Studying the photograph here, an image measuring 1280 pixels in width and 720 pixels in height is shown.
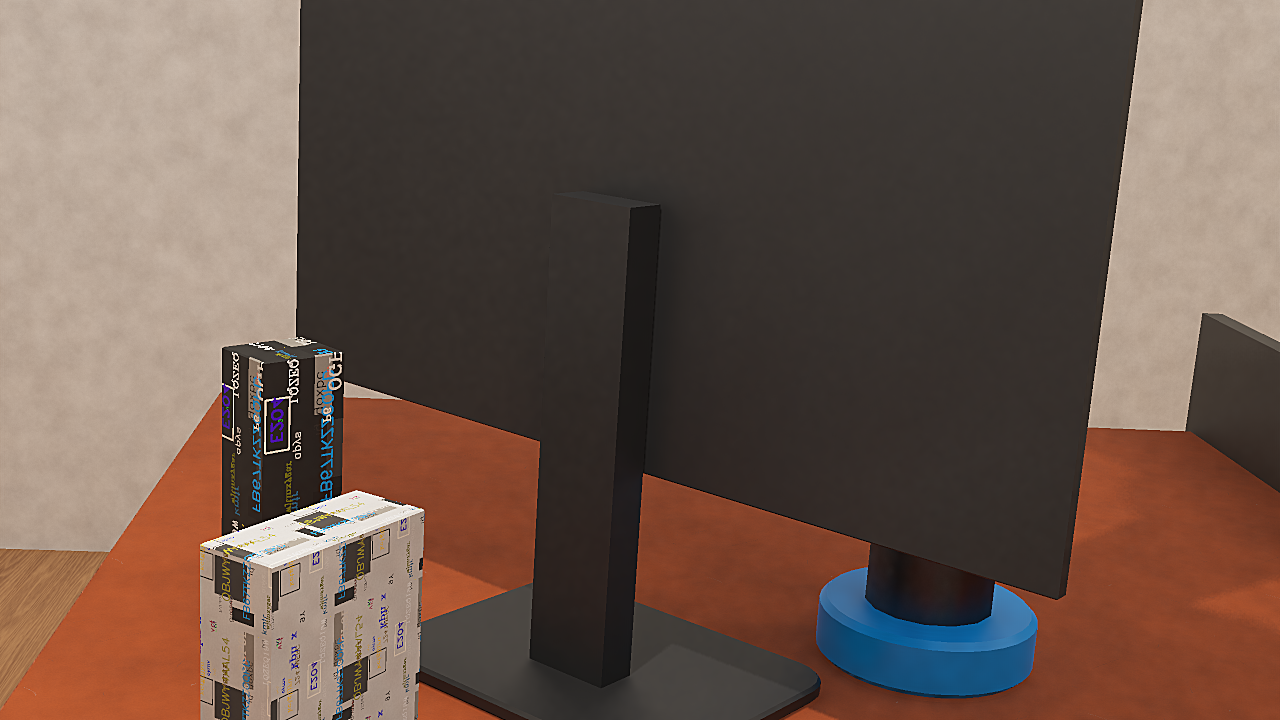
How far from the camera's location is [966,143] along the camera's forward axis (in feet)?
2.44

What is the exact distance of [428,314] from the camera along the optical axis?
0.99 m

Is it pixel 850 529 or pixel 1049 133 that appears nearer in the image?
pixel 1049 133

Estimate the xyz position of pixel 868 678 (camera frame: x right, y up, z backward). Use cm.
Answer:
(13.4, -18.7, -95.1)

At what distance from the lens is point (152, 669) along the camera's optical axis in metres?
0.92

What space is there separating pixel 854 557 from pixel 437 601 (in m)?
0.31

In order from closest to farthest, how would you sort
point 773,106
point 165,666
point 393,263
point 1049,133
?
point 1049,133, point 773,106, point 165,666, point 393,263

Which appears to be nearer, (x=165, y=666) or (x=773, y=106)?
(x=773, y=106)

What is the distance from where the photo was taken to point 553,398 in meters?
0.90

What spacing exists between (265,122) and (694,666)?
2.19m

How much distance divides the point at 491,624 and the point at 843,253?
0.34 m

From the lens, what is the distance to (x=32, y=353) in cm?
298.8

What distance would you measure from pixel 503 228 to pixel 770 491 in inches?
8.96

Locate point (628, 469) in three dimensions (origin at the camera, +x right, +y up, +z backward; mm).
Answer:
(-6, -60, -884)

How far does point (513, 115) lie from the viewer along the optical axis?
92.2 cm

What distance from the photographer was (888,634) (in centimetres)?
94.3

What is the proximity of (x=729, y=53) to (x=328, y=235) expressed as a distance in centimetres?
33.7

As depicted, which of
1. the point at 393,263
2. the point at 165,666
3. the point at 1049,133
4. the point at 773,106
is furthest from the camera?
the point at 393,263

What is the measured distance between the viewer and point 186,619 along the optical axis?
986 mm

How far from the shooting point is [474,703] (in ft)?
2.92

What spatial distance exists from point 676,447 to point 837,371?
11.5cm

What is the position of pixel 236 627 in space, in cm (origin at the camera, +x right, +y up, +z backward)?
(-15.6, -10.3, -62.5)
